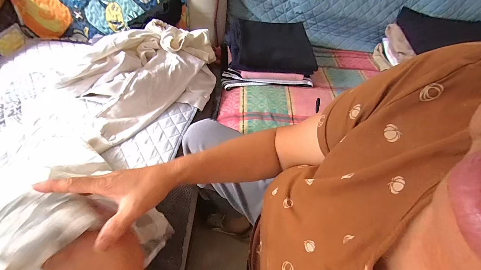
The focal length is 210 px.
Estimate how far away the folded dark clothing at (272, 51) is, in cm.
73.6
